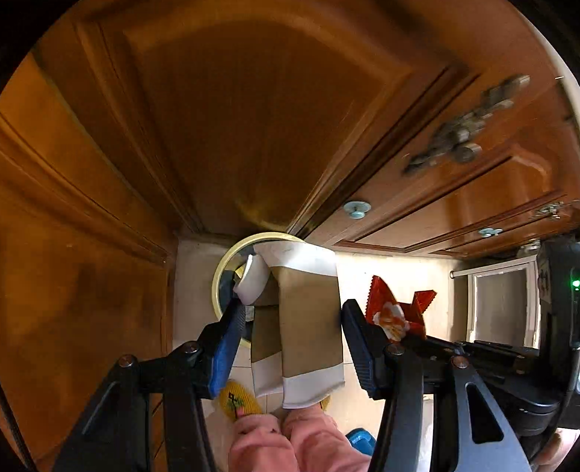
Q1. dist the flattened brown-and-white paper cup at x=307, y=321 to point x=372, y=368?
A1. about 1.5 in

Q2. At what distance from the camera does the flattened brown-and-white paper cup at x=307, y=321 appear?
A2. about 3.9 in

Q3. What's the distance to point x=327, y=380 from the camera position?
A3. about 3.9 in

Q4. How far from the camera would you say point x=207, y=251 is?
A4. about 24.8 in

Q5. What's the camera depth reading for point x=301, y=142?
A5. about 7.7 in

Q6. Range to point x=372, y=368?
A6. about 2.6 in

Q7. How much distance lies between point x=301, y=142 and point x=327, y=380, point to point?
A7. about 7.3 in

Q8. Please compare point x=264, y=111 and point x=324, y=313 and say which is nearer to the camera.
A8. point x=324, y=313

